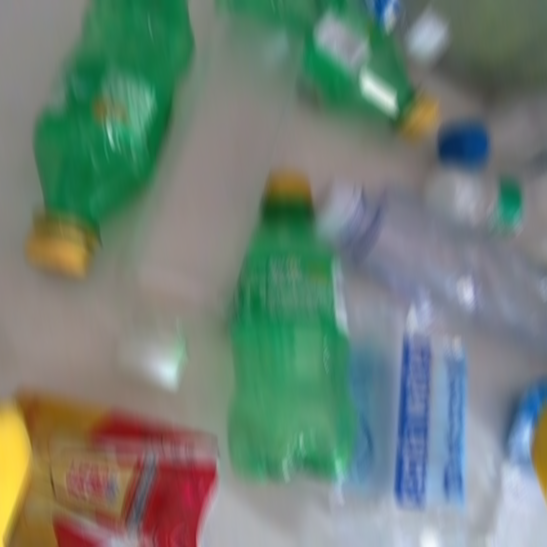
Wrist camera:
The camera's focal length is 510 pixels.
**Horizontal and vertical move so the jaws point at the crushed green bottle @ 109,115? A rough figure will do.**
8 cm left / 2 cm up

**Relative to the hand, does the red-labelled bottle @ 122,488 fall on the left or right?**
left

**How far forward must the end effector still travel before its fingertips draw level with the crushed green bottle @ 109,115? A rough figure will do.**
roughly 17 cm

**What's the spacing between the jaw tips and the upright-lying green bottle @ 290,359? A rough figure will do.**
roughly 14 cm

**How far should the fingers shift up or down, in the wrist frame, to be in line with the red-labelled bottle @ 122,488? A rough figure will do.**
10 cm down

